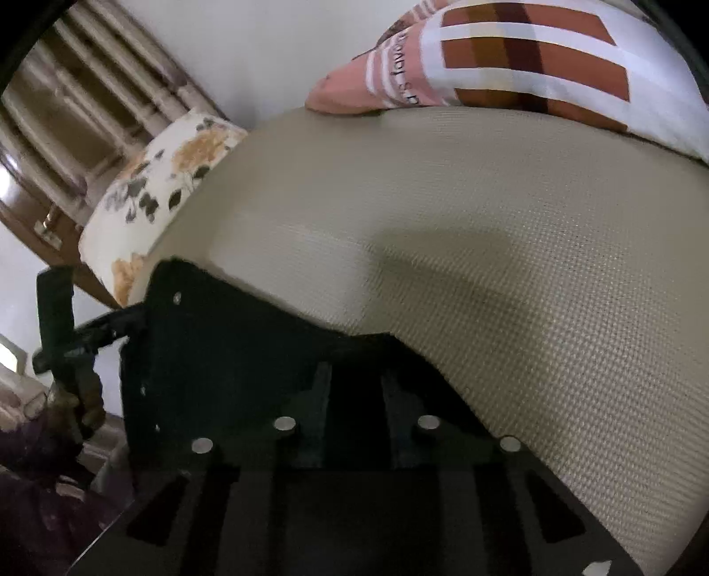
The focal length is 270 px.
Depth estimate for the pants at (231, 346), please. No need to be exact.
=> 16 cm
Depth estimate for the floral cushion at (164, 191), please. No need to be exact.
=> 52 cm
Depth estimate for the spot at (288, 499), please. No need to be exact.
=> 5 cm
